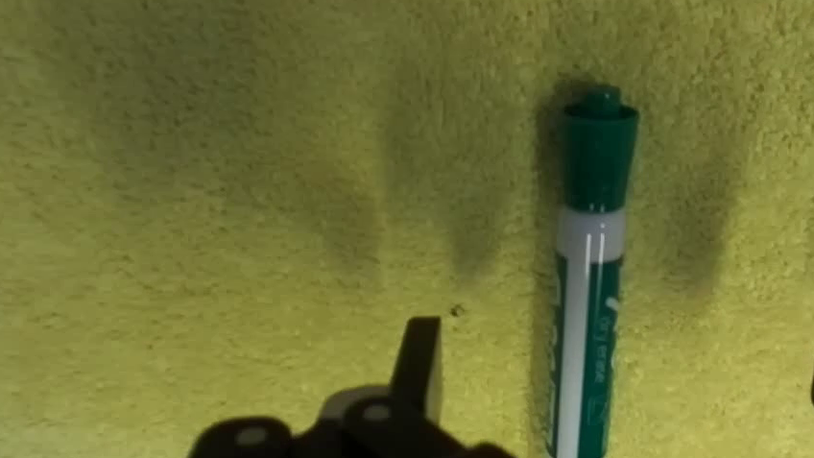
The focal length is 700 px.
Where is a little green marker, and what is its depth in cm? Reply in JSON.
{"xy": [599, 119], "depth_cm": 16.2}
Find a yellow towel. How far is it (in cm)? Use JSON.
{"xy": [224, 88], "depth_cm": 16.6}
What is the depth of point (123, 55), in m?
0.16
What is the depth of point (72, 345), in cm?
19.5
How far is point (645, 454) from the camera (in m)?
0.22
